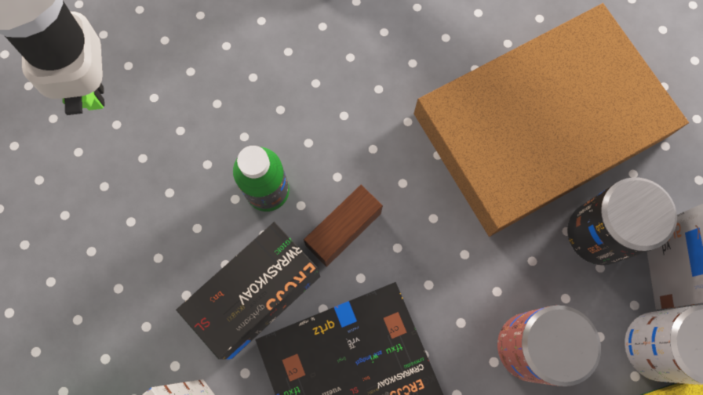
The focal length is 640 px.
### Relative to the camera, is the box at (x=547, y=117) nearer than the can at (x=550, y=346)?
no

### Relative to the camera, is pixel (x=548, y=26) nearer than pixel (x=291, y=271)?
no

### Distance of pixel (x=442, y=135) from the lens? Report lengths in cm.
Around 70.8 cm.

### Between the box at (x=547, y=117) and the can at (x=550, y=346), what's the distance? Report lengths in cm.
approx 26.1 cm

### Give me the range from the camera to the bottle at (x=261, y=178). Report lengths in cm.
Approximately 64.1 cm.

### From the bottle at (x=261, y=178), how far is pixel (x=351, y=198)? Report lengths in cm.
It comes to 10.6 cm.

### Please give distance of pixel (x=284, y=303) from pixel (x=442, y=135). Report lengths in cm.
roughly 25.2 cm

